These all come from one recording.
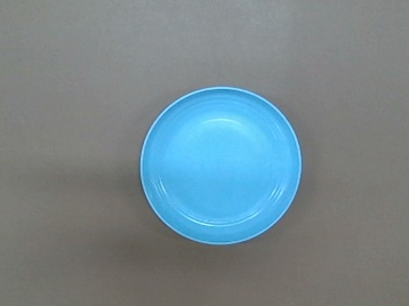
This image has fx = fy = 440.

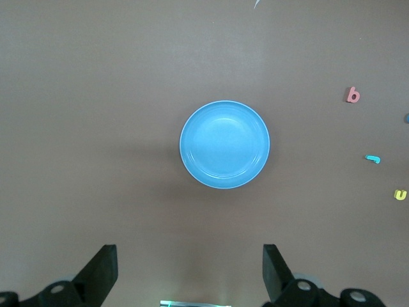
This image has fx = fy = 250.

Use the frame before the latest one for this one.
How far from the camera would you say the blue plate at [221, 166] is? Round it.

22 inches

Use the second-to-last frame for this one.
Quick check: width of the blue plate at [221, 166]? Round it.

8 inches

